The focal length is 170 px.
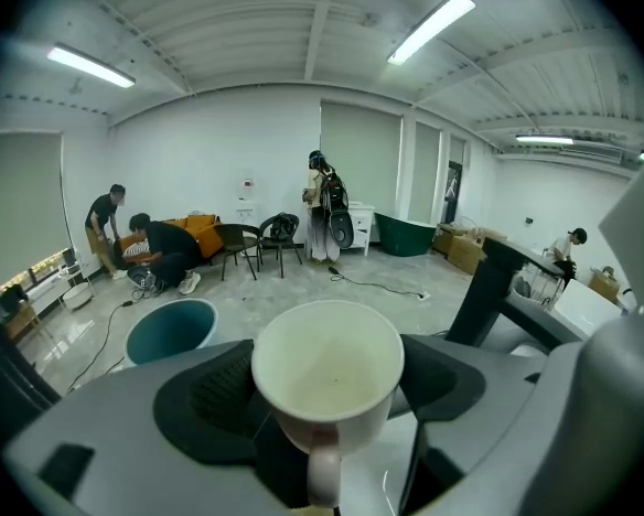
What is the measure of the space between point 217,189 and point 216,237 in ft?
2.38

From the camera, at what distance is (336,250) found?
2.16 m

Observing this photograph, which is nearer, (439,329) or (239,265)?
(439,329)

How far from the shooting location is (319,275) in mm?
1951

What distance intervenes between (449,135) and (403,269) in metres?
3.02

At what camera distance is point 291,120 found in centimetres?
200.5

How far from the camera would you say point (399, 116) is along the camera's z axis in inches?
89.37

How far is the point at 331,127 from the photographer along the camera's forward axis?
220.7 cm

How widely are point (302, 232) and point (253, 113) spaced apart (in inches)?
77.54

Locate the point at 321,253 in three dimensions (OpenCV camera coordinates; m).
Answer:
(-0.007, -0.064, 2.117)

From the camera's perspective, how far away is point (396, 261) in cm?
237.1

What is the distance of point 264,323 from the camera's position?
120.9 centimetres

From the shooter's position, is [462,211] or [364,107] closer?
[364,107]

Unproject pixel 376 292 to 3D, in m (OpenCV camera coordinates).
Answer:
(0.563, 0.358, 1.647)

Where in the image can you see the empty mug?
(329, 367)

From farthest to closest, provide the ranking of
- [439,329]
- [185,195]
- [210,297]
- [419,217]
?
[419,217] → [185,195] → [210,297] → [439,329]

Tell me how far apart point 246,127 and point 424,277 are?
3191 mm

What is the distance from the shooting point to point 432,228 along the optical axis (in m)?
2.45
